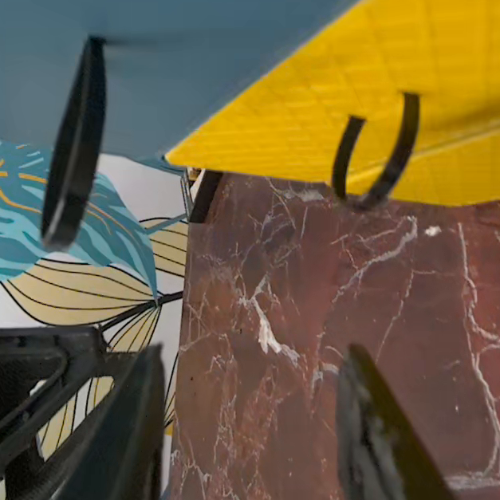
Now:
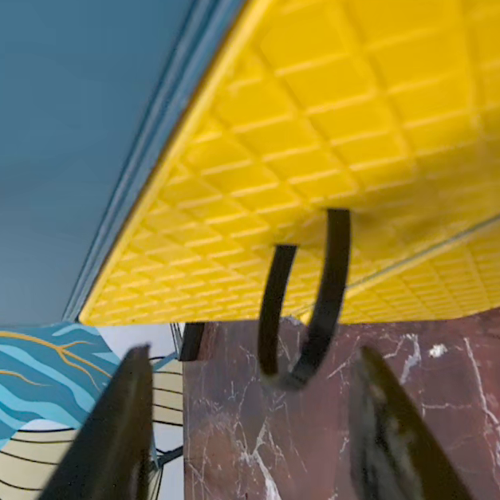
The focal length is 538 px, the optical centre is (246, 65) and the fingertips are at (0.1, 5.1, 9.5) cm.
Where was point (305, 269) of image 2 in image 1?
[367, 137]
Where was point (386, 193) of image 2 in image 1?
[452, 86]
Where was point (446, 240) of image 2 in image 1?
[479, 132]
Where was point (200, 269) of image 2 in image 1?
[283, 127]
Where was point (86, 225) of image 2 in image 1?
[234, 76]
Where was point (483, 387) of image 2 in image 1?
[467, 261]
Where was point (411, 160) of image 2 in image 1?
[482, 64]
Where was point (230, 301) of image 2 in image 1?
[289, 159]
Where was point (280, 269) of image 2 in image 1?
[350, 133]
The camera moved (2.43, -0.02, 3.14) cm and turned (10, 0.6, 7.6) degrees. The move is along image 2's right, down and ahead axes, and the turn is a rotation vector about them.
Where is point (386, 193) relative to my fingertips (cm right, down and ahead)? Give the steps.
Same point in image 1: (452, 86)
Lens distortion: small
With the camera's turn undone = (452, 86) rotated by (-10, -0.6, -7.6) degrees = (456, 153)
Parallax in x = 456 - 386 = 70 px
Pixels from centre = 456 - 246 = 210 px
Depth = (focal length × move right - pixels from centre × move ahead) / parallax = (538 × 2.43 - 210 × 3.14) / 70 = (1307.34 - 659.4) / 70 = 647.94 / 70 = 9.3 cm
Right of the camera = (x - centre x) × depth / focal length = (386 - 246) × 9.3 / 538 = 2.4 cm
Down from the camera = (y - centre y) × depth / focal length = (193 - 65) × 9.3 / 538 = 2.2 cm
From the fingertips = (right, down, depth) - fingertips = (2.4, 2.2, 9.3) - (0.1, 5.1, 9.5) = (2.3, -2.9, -0.2) cm
Between the fingers? no
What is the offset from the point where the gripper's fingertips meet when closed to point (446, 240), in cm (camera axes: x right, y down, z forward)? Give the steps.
Same point in image 1: (479, 132)
Lens distortion: small
With the camera's turn undone = (479, 132) rotated by (-10, -0.6, -7.6) degrees = (493, 197)
Parallax in x = 493 - 446 = 47 px
Pixels from centre = 493 - 246 = 247 px
Depth = (focal length × move right - pixels from centre × move ahead) / parallax = (538 × 2.43 - 247 × 3.14) / 47 = (1307.34 - 775.58) / 47 = 531.76 / 47 = 11.3 cm
Right of the camera ≈ 4.3 cm
Down from the camera ≈ 3.5 cm
From the fingertips = (right, down, depth) - fingertips = (4.3, 3.5, 11.3) - (0.1, 5.1, 9.5) = (4.2, -1.6, 1.8) cm
Between the fingers? no
